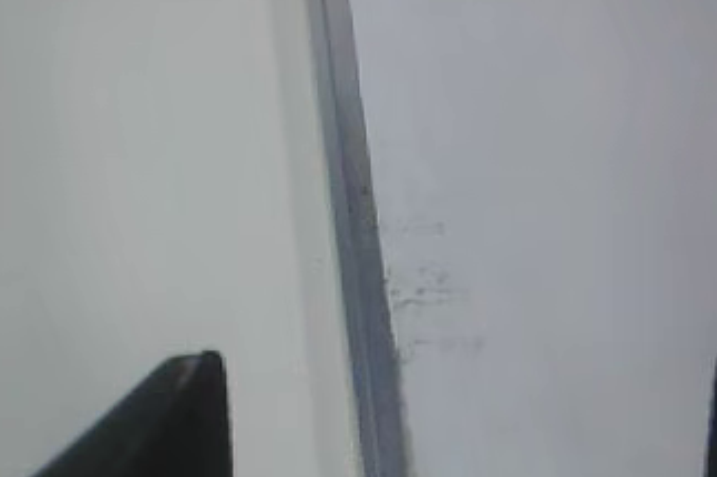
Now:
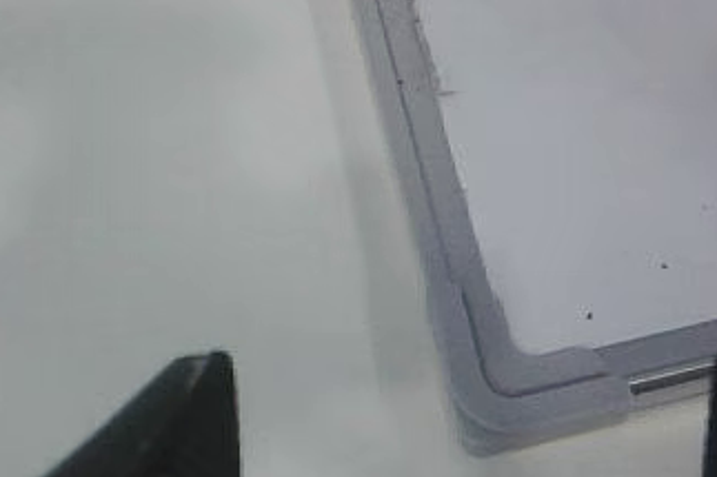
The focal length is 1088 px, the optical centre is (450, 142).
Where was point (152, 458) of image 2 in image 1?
on the gripper
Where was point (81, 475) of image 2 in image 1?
on the gripper
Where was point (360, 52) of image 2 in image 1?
[349, 434]
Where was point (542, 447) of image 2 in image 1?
out of view
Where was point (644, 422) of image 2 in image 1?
out of view
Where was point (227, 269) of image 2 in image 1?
out of view
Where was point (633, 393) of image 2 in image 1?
out of view
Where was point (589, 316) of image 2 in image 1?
out of view
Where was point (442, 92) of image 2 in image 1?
out of view
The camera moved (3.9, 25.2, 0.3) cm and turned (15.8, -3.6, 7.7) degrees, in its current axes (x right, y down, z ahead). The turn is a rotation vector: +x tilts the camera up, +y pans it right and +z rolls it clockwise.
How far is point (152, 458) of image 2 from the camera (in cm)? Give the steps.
Same point in image 1: it moves with the camera, so can't triangulate
Depth by eye ≈ 9.3 cm
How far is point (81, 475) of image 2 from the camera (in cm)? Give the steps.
Same point in image 1: it moves with the camera, so can't triangulate
Depth by eye ≈ 9.0 cm
